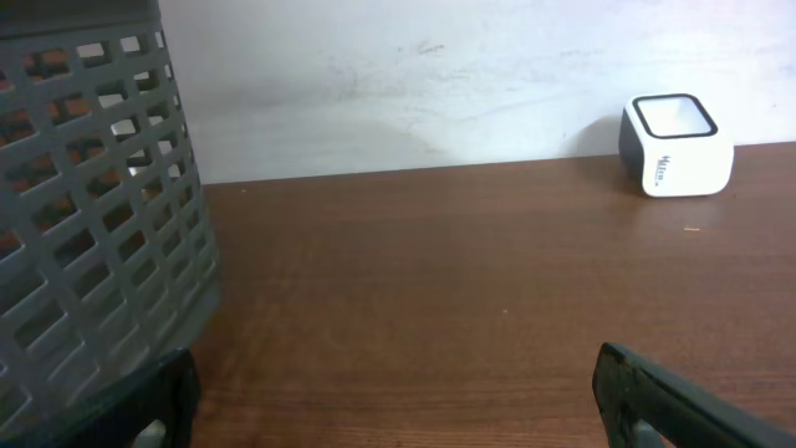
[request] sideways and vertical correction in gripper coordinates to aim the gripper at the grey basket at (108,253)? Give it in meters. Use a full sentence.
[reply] Aligning the claw with the grey basket at (108,253) in the gripper's frame takes 0.181 m left and 0.053 m down.
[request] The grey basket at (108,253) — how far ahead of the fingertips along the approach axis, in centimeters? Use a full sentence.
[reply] The approach depth from the fingertips to the grey basket at (108,253) is about 14.5 cm.
